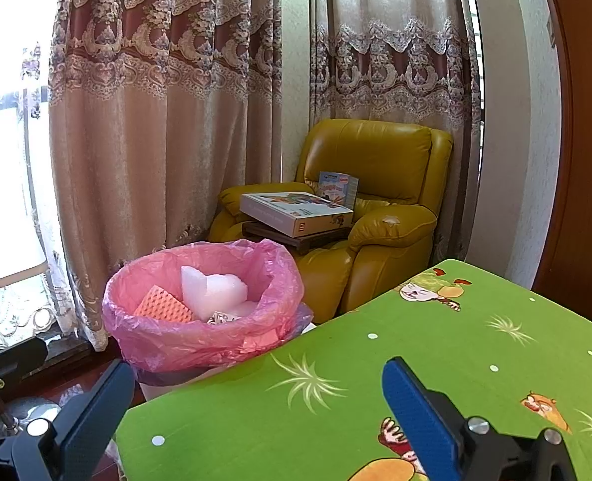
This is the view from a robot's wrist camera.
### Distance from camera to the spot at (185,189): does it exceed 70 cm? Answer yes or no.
yes

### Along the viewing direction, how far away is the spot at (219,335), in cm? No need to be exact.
27 cm

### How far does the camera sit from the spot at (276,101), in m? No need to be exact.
1.58 m

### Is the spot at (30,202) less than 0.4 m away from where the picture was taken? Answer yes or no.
no

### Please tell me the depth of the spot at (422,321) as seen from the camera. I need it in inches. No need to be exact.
14 in

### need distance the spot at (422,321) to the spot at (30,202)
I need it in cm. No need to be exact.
135 cm

